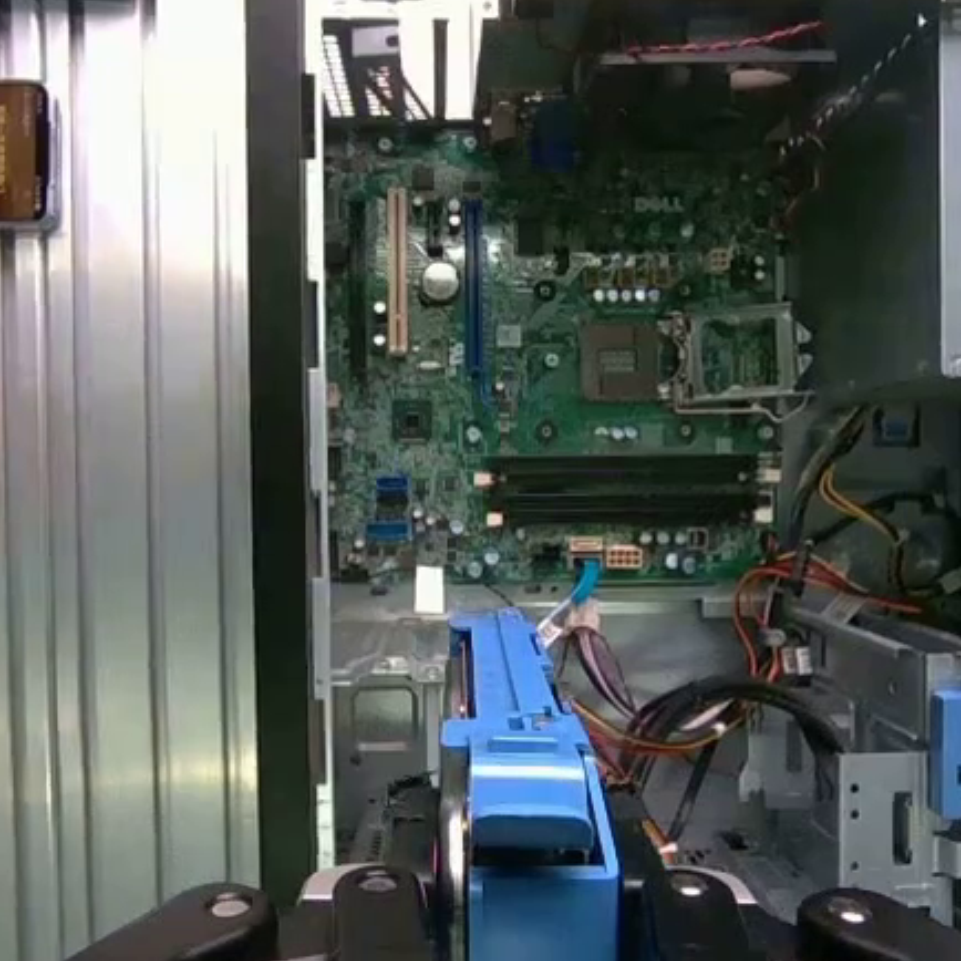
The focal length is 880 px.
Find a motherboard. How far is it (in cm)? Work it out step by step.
Location: (563, 344)
Endpoints: (560, 578), (563, 170)
Apparent size = sqrt((563 - 560)^2 + (578 - 170)^2) = 408 px
Real size ≈ 22.1 cm
Depth = focal length * real size / apparent size = 880 * 22.1 / 408 = 47.7 cm
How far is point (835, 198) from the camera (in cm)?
42.0
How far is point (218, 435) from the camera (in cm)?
50.0
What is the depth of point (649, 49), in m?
0.357
